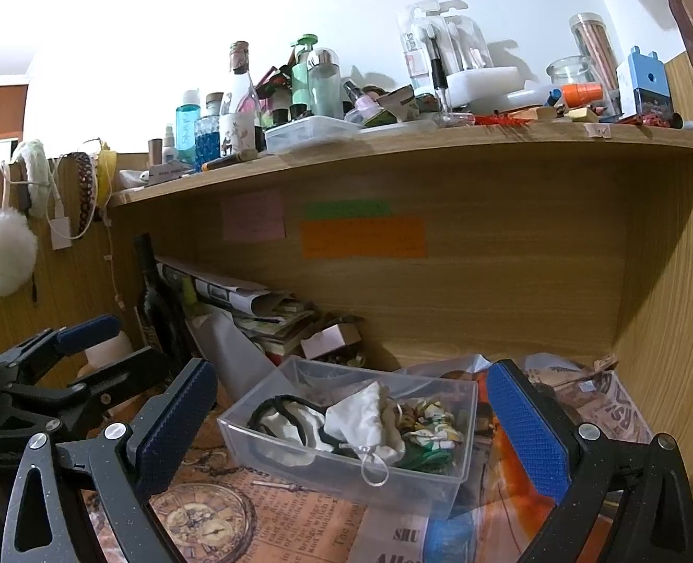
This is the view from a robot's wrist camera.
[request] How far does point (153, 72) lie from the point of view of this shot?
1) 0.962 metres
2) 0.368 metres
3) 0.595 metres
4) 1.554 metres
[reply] 3
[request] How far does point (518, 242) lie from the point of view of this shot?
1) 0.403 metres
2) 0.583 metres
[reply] 1
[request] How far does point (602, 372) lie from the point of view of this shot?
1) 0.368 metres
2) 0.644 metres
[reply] 1
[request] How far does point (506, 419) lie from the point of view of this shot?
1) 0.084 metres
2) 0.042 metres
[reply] 1
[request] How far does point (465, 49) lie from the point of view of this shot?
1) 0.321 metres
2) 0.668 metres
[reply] 1
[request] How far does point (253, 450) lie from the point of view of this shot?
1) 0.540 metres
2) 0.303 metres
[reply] 2
